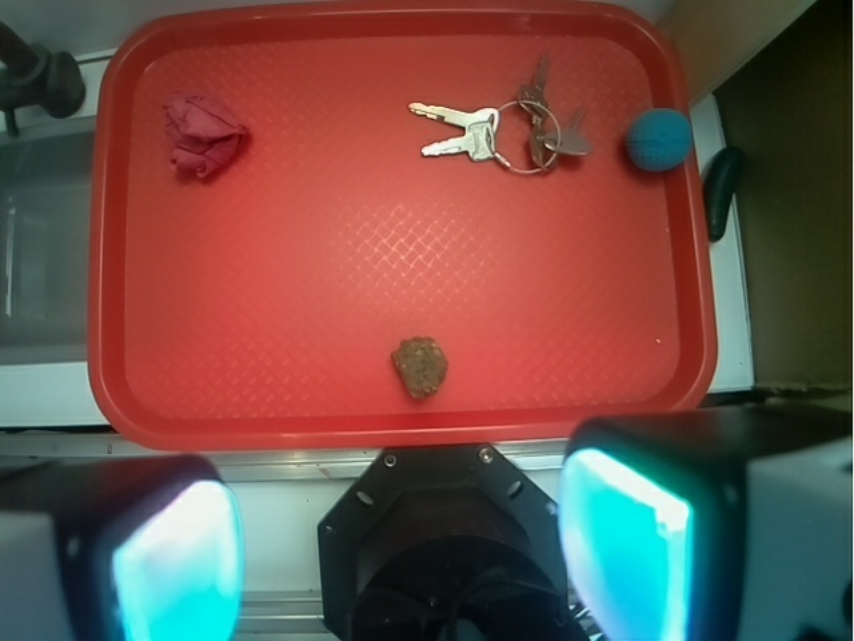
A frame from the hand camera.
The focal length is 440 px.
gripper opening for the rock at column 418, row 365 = 3.2 centimetres
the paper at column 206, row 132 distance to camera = 28.1 centimetres
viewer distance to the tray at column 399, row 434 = 27.4 centimetres
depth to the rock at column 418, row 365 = 26.7 centimetres
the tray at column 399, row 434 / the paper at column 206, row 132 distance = 23.2 centimetres
